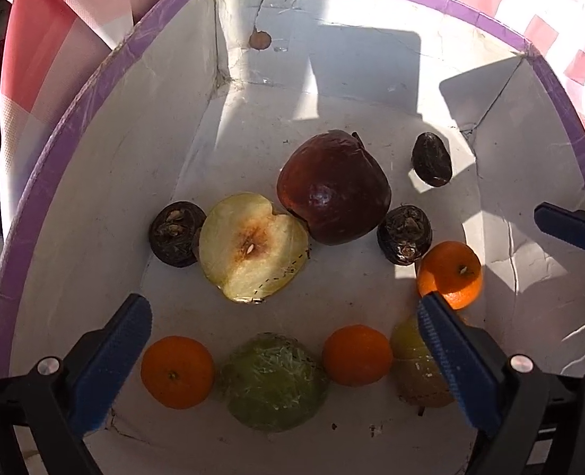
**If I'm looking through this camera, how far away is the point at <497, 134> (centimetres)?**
22.1 centimetres

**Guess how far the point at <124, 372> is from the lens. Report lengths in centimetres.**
8.2 centimetres

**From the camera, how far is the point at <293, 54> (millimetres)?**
235 millimetres

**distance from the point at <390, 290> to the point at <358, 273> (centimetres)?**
2.5 centimetres

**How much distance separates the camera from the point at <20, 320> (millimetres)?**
89 millimetres

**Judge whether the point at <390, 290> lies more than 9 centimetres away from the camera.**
Yes

